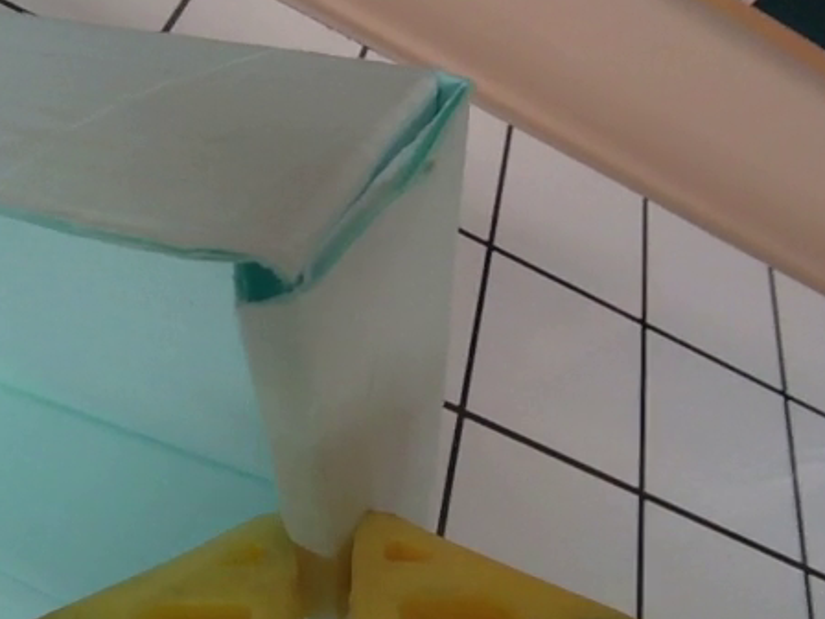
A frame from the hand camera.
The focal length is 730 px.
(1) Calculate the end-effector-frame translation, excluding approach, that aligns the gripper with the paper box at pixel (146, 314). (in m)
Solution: 0.035 m to the left and 0.001 m up.
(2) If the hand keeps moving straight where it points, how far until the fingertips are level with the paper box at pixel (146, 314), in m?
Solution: 0.064 m.
